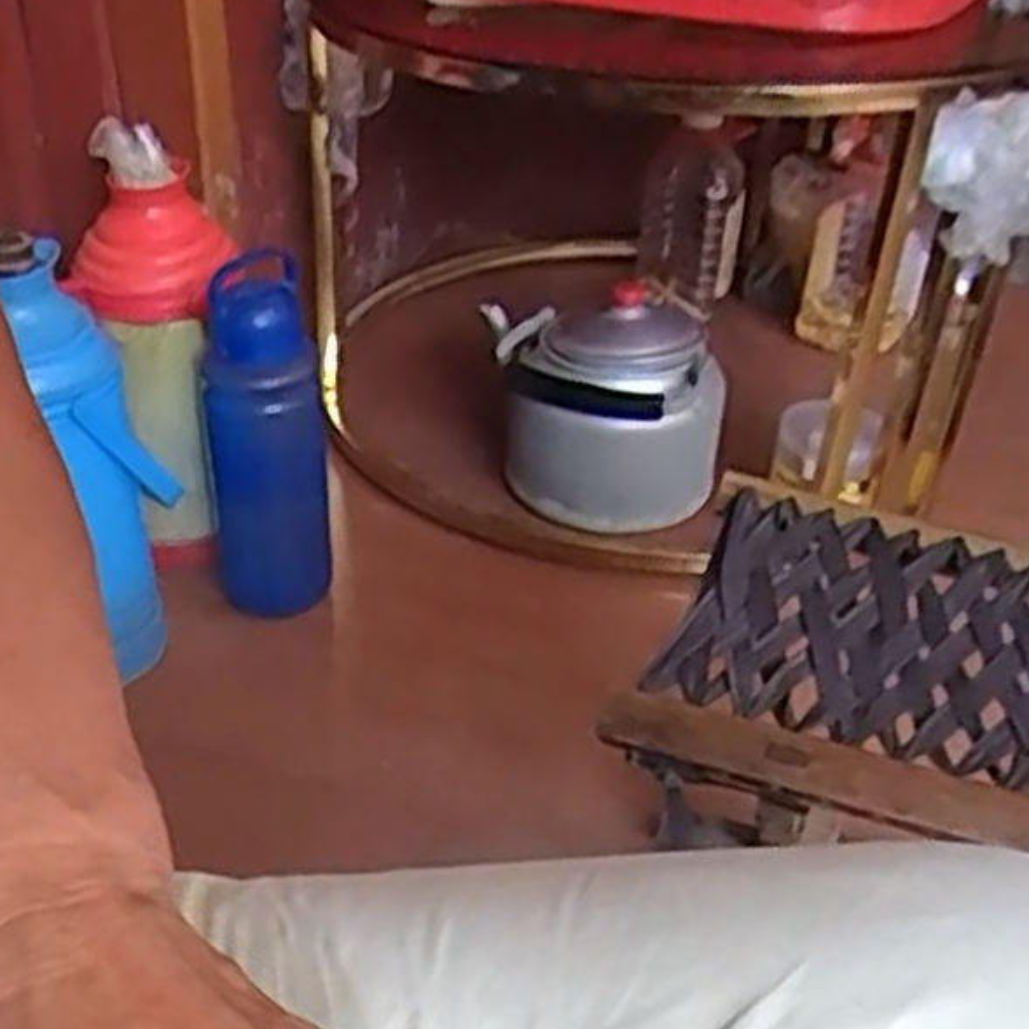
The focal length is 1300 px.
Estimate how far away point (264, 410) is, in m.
1.11
